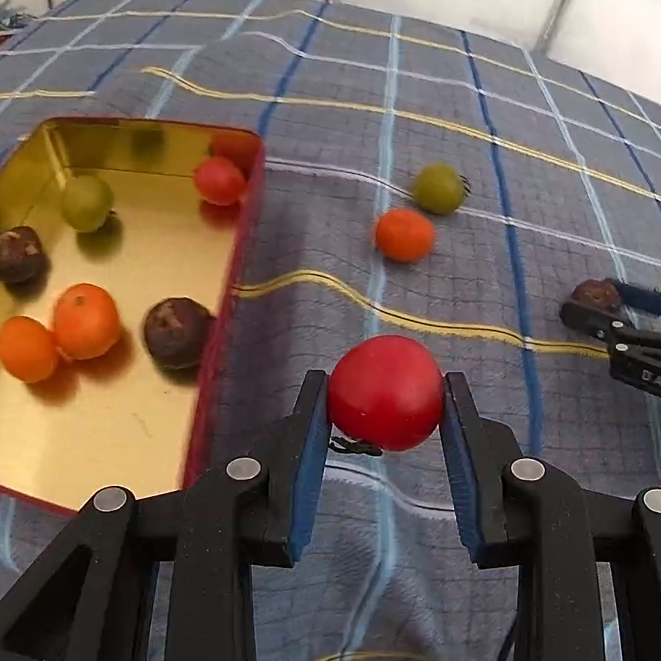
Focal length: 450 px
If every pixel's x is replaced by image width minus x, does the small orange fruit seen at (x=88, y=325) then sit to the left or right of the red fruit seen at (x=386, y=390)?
Right
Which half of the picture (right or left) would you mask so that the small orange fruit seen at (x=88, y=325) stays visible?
Right
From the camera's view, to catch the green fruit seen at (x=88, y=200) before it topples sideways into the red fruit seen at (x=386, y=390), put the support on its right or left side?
Right
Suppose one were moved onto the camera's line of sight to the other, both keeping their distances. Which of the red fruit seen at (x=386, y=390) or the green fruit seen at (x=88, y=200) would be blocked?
The green fruit
